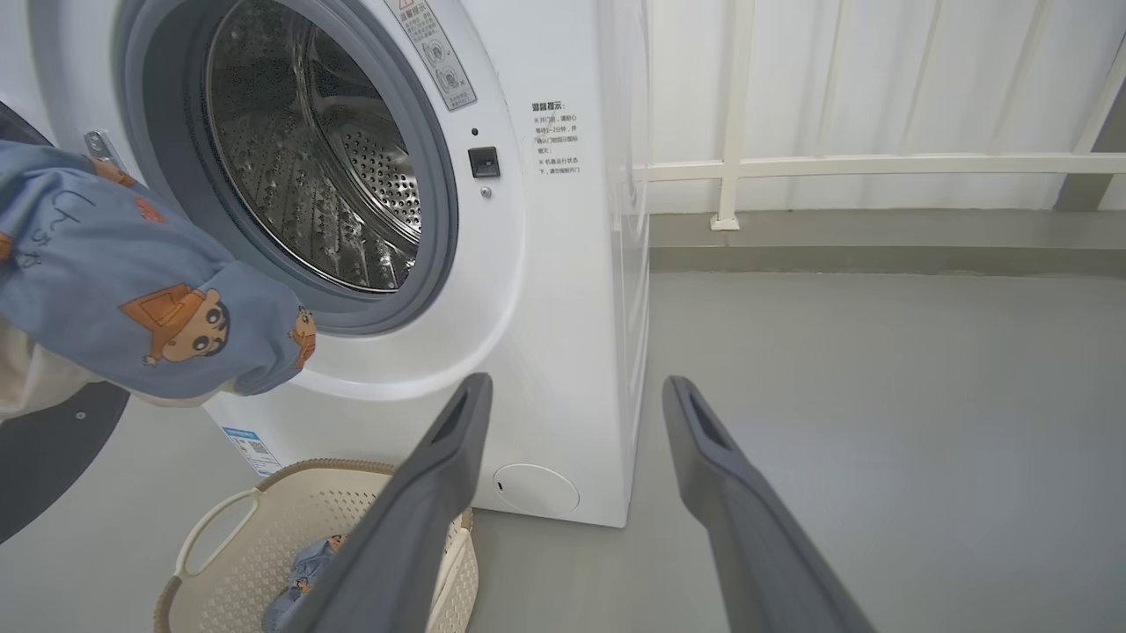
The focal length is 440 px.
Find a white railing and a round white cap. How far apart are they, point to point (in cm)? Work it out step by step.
White railing: pixel (880, 164), depth ≈ 98.0 cm
Round white cap: pixel (536, 490), depth ≈ 51.2 cm
Gap across the image ≈ 94.0 cm
Depth gap = 98.0 − 51.2 = 46.8 cm
Total distance = √(gap across the image² + depth gap²) = √(94.0² + 46.8²) = 105.0 cm
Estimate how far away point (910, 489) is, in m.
0.541
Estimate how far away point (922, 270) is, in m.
0.956
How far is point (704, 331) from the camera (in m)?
0.877
